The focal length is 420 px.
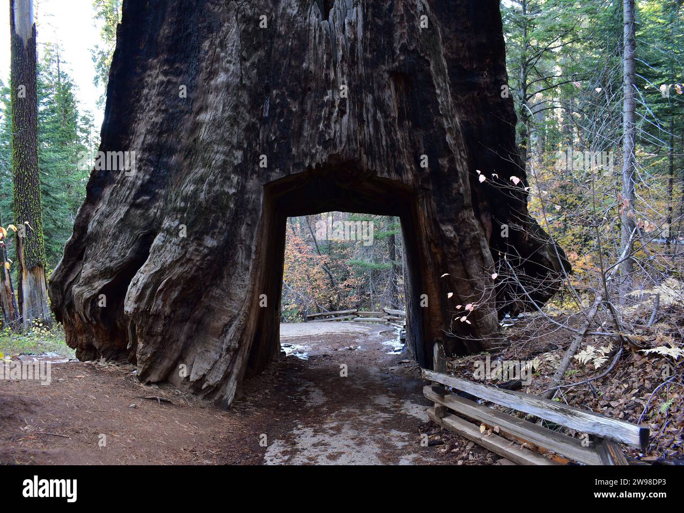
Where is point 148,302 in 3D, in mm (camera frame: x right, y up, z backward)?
(-3254, -780, -7031)

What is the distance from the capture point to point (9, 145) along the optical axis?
72.6 feet

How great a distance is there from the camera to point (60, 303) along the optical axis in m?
8.13

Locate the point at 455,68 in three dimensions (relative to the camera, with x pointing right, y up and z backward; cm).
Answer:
(274, 454, -1005)

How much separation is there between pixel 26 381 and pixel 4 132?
2356cm

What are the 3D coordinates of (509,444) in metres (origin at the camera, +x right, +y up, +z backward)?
(2.06, -2.32, -5.13)

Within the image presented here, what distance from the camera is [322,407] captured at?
833 centimetres

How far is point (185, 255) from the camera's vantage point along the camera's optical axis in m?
7.29

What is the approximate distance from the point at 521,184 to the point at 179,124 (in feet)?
26.1

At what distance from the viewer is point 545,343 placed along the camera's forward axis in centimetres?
763

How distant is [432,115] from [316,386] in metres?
6.73

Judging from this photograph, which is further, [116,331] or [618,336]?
[116,331]

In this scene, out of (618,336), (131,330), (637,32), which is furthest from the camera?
(637,32)

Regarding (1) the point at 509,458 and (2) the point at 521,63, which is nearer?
(1) the point at 509,458

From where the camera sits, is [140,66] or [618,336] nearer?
[618,336]

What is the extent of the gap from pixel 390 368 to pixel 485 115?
705 centimetres

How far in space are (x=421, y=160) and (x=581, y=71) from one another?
418 inches

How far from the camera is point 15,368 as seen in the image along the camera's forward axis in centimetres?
602

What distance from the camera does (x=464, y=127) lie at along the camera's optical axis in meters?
10.1

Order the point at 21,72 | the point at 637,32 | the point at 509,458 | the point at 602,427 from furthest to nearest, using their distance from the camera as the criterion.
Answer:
the point at 637,32, the point at 21,72, the point at 509,458, the point at 602,427

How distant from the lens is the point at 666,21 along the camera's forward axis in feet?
51.4

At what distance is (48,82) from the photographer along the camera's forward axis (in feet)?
78.0
